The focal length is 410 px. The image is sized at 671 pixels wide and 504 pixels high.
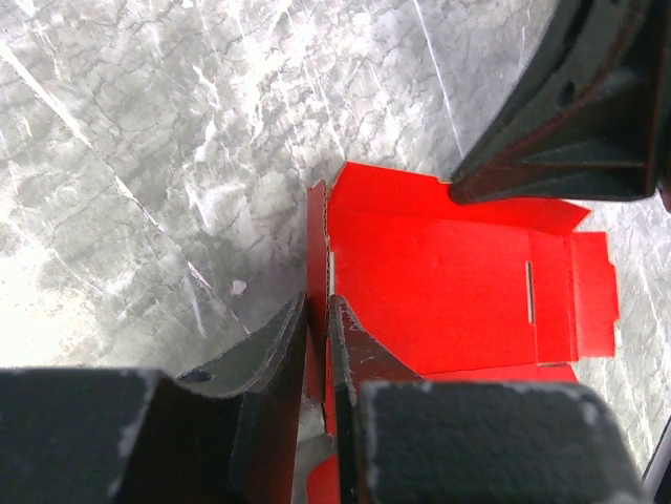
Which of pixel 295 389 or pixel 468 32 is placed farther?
pixel 468 32

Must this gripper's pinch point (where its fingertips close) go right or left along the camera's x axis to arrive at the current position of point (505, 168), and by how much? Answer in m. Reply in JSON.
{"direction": "right", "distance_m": 0.079}

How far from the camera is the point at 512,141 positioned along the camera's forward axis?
0.158 meters

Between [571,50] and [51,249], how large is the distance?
0.616 feet

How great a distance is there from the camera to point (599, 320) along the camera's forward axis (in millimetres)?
229

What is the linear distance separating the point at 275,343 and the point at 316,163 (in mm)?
111

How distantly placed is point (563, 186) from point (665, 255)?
188mm

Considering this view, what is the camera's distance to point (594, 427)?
0.103 ft

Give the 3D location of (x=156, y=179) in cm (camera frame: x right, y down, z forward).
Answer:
(-6.8, -2.9, 15.8)

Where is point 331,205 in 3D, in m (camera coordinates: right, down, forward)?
(-0.001, -0.022, 0.188)

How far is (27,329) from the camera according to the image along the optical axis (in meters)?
0.135

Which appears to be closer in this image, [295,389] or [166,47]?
[295,389]

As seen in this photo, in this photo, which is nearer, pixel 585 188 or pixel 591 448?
pixel 591 448

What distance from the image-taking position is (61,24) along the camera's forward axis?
151 mm

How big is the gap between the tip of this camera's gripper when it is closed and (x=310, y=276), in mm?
17

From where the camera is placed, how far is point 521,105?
0.507 ft

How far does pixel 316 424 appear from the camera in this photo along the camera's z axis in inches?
6.76

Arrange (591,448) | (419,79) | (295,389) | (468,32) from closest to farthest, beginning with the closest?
1. (591,448)
2. (295,389)
3. (419,79)
4. (468,32)

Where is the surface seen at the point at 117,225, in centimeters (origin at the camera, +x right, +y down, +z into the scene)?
(-8.0, -1.1, 15.0)

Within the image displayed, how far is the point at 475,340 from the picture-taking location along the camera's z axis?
20.9 centimetres

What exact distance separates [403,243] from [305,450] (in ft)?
0.337

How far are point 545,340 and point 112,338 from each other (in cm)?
21.3

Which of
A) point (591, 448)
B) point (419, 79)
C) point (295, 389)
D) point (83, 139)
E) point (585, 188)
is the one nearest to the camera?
point (591, 448)

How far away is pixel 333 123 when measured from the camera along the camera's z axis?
0.193m

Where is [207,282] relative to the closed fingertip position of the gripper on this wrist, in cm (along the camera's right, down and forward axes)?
(-4.4, -0.7, 1.1)

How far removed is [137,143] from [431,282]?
14.4 centimetres

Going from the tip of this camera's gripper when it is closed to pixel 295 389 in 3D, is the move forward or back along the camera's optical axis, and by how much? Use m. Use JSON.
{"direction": "back", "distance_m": 0.032}
